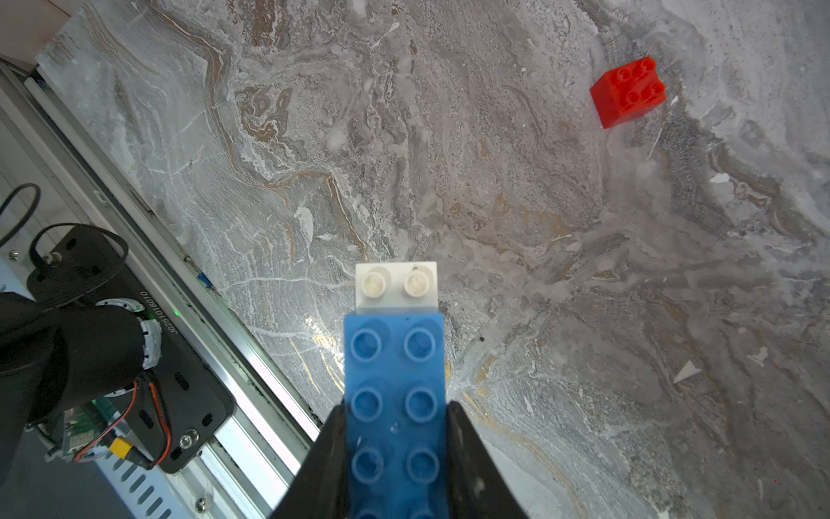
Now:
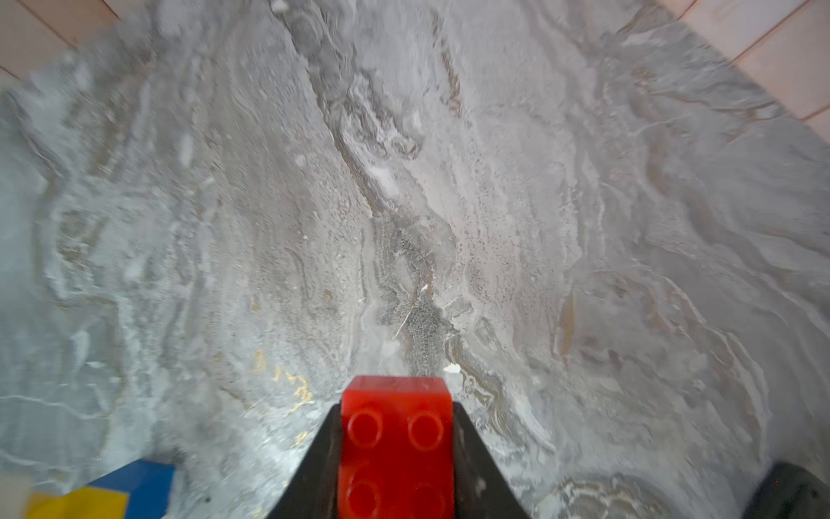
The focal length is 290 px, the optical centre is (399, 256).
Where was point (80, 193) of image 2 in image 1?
[250, 68]
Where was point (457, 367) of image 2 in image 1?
[725, 176]
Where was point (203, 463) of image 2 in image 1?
[468, 308]
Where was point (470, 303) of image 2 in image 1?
[731, 107]
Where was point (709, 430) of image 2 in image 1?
out of view
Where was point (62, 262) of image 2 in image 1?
[256, 143]
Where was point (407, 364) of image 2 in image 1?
[668, 182]
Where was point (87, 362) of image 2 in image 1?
[317, 236]
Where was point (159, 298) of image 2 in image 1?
[375, 162]
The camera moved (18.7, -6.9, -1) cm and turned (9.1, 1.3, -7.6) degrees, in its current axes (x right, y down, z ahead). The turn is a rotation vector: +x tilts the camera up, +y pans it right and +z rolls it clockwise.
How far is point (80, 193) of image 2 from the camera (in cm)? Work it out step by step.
In image 1: (250, 68)
Lens distortion: small, but non-square pixels can throw off triangulation
Depth ≈ 27.2 cm
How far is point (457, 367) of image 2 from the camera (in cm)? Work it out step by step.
In image 1: (725, 176)
Lens distortion: small
With the camera's turn undone = (725, 176) rotated by (-9.1, -1.3, 7.6) degrees = (709, 266)
Parallax in x = 709 - 457 = 252 px
Pixels from centre = 709 - 399 = 310 px
Depth = (focal length * move right - pixels from centre * move ahead) / parallax = (290 * 18.7 - 310 * (-1)) / 252 = (5423 - (-310)) / 252 = 5733 / 252 = 22.8 cm
